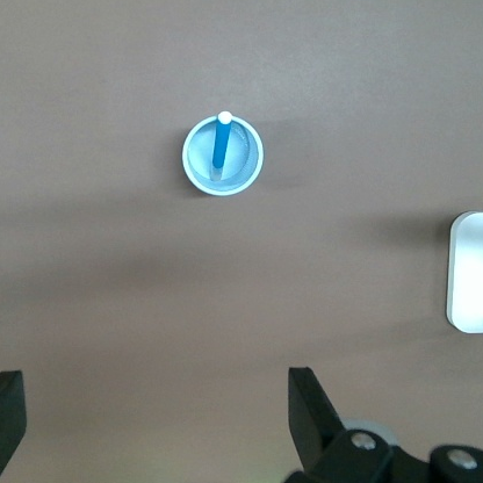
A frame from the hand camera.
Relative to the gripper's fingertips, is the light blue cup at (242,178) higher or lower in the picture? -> higher
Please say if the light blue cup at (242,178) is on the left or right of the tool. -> right
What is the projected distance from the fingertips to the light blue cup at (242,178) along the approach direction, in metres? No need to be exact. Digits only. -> 0.38
